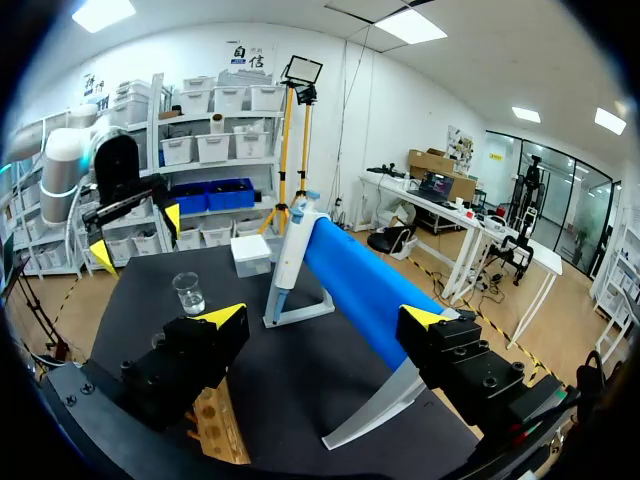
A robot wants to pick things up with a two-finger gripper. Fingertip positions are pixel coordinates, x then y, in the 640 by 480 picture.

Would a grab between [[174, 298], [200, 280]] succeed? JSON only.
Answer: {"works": true}

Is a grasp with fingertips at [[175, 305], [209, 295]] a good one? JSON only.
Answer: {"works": false, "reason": "slips"}

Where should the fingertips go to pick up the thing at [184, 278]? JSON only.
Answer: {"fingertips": [[172, 295], [204, 284]]}

